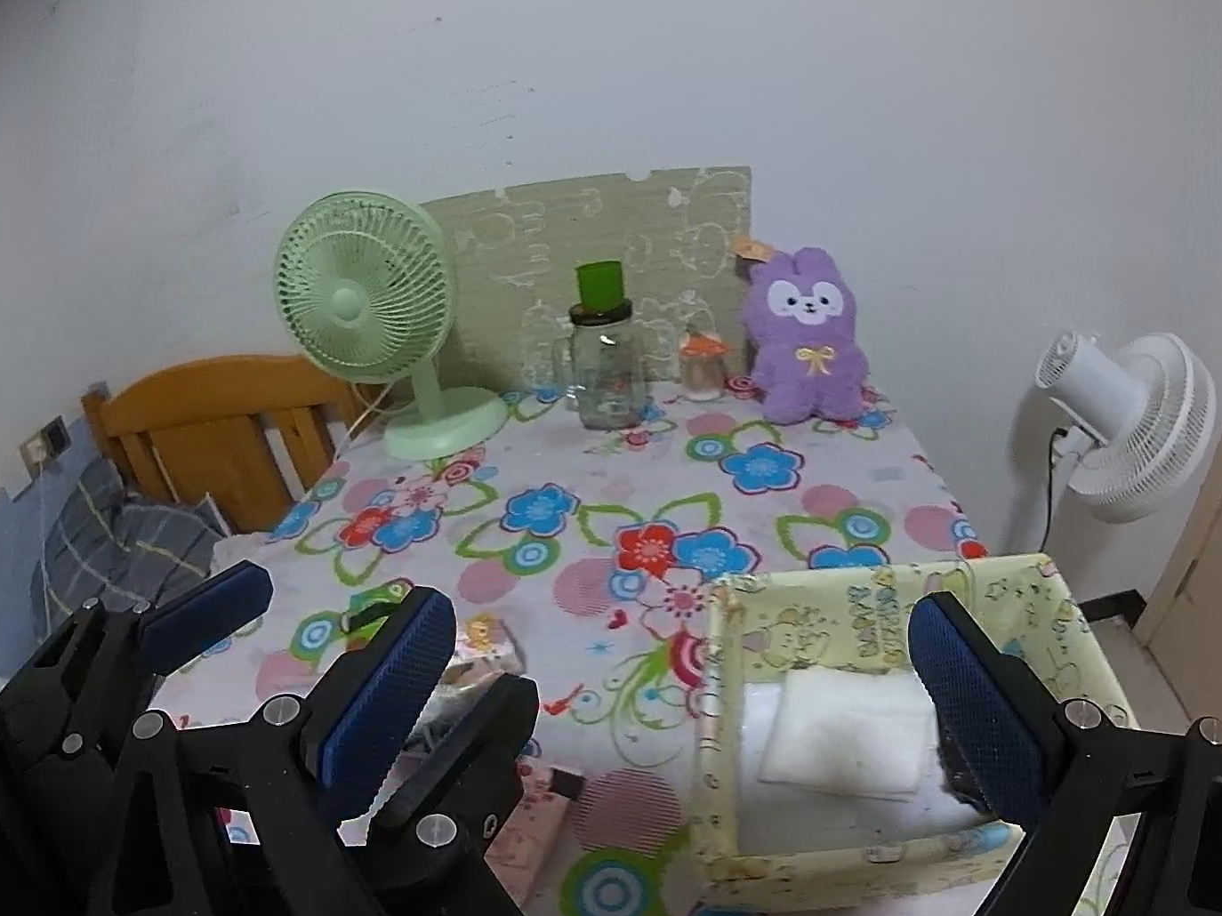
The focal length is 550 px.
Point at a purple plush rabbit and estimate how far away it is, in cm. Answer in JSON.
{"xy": [806, 341], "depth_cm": 59.0}
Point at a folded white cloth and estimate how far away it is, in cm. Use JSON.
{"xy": [841, 741], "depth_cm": 24.2}
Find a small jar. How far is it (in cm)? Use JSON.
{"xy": [702, 362], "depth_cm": 64.5}
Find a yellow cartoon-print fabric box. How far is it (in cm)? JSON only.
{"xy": [873, 861], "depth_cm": 13.4}
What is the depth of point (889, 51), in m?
0.53
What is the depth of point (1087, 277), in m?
0.65
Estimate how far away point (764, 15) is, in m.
0.51
